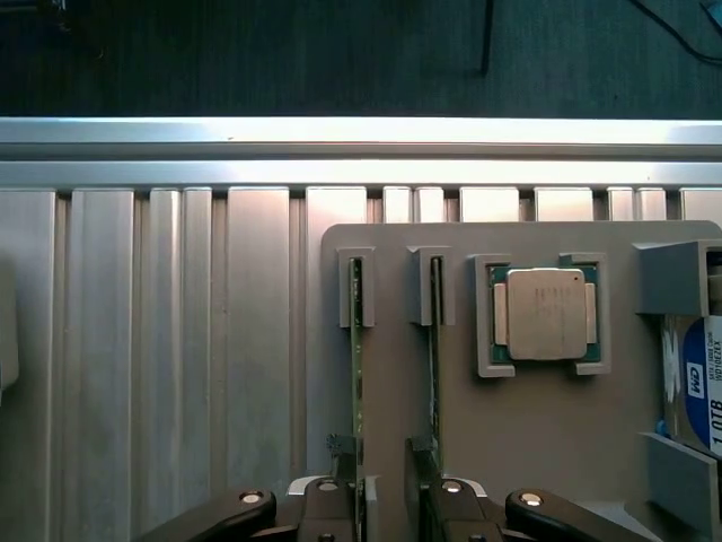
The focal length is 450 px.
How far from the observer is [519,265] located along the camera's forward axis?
0.727ft

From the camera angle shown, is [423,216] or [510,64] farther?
[510,64]

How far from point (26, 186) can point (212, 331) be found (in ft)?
0.395

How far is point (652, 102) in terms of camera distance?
115.1 centimetres

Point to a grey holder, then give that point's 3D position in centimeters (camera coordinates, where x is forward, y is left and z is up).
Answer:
(542, 429), at (22.0, -9.1, -7.6)

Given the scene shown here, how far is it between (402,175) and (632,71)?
125.2 cm

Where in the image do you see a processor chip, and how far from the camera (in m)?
(546, 315), 0.208 m

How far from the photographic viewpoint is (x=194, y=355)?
0.224m

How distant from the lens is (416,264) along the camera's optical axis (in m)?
0.207

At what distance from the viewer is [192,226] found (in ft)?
0.744

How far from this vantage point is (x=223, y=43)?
43.18 inches

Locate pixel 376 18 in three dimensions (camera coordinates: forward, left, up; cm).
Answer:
(112.3, -4.1, 65.6)

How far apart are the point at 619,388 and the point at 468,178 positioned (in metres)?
0.131

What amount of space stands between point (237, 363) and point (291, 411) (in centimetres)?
3.7

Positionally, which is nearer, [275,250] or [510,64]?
[275,250]

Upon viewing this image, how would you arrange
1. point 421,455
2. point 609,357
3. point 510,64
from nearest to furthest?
point 421,455 → point 609,357 → point 510,64

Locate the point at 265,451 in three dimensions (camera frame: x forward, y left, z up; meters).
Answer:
(0.221, 0.047, -0.087)

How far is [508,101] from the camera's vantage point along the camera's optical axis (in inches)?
44.36

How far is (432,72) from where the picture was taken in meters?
1.120
